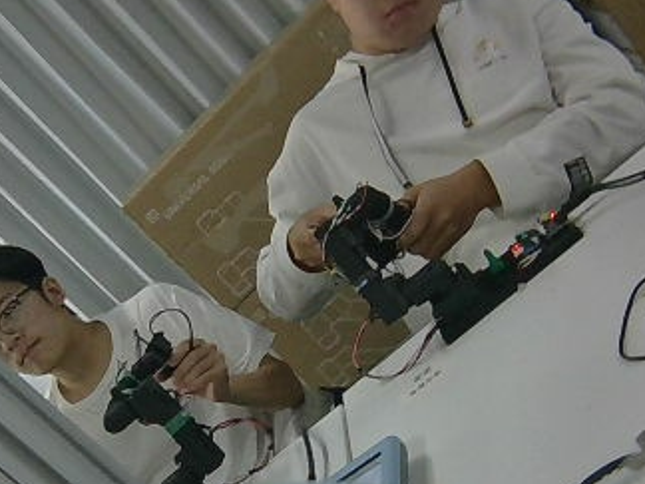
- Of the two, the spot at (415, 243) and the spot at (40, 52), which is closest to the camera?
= spot at (415, 243)
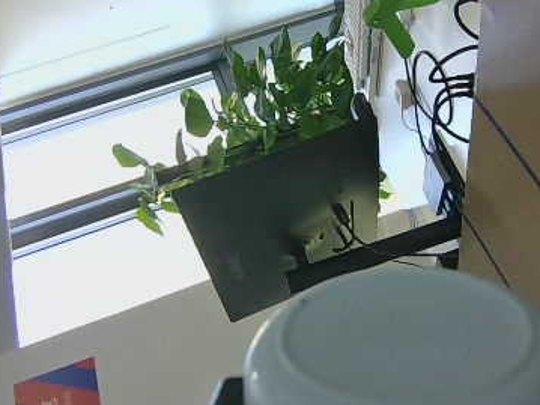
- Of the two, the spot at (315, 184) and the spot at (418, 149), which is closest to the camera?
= spot at (315, 184)
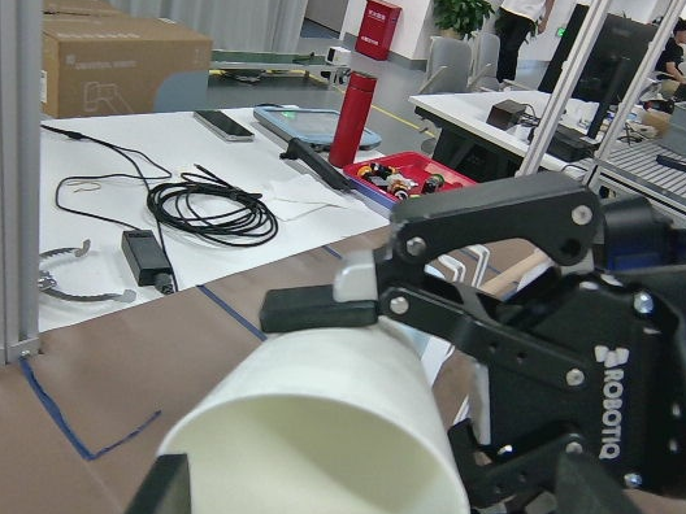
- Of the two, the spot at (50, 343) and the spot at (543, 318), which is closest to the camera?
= spot at (543, 318)
